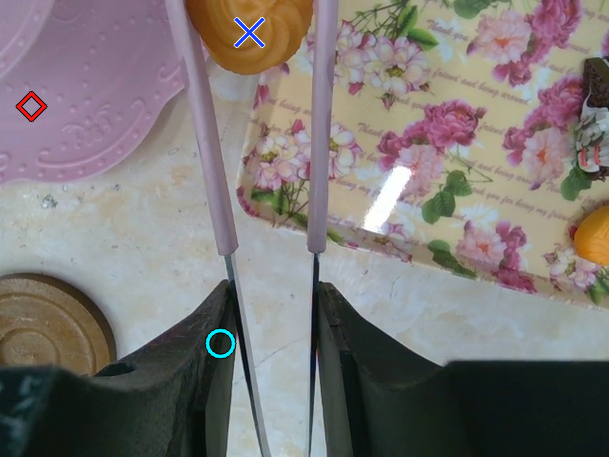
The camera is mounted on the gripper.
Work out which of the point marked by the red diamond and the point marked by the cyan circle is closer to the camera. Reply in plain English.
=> The closer one is the point marked by the cyan circle.
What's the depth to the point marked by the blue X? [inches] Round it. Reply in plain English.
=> 5 inches or so.
